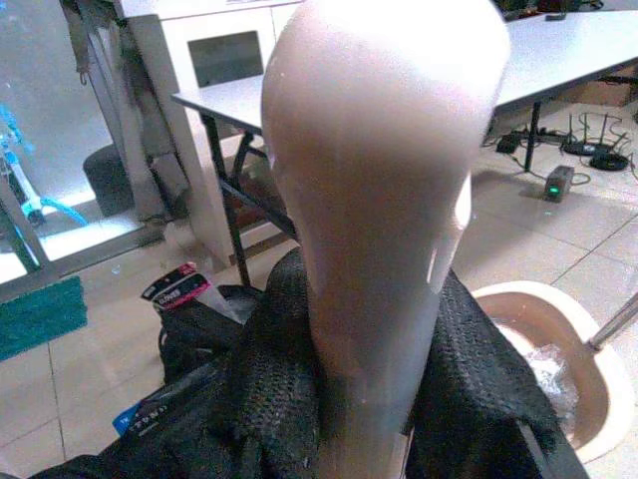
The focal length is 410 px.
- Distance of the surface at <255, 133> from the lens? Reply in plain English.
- Judging by eye, the surface at <255, 133> is 64.1 centimeters from the camera.
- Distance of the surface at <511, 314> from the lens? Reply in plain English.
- Judging by eye, the surface at <511, 314> is 57.2 centimeters from the camera.
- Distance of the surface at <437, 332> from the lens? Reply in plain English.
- Judging by eye, the surface at <437, 332> is 6.5 centimeters from the camera.
